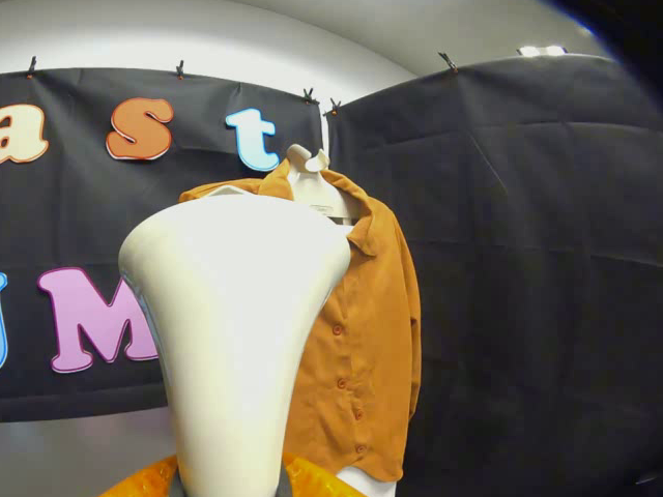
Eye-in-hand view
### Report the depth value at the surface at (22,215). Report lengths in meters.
0.584 m.

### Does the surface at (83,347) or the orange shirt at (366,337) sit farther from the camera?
That would be the surface at (83,347).

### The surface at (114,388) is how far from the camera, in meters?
The surface at (114,388) sits about 0.697 m away.

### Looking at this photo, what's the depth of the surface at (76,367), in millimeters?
Approximately 630 mm.

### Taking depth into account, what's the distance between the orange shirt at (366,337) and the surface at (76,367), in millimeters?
It comes to 730 mm.

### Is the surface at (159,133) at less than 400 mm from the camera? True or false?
false

